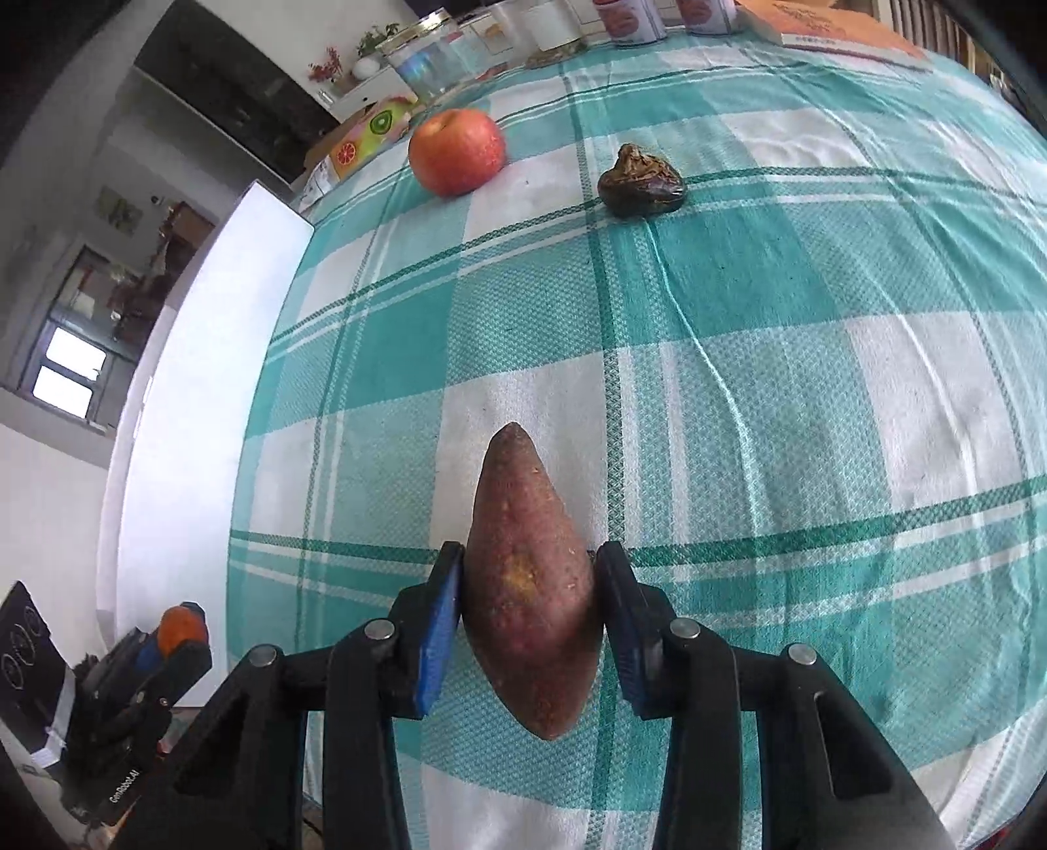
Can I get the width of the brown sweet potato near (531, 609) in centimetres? approximately 3.4 centimeters
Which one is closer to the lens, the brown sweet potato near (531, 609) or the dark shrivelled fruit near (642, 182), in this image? the brown sweet potato
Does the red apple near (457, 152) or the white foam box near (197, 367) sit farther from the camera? the white foam box
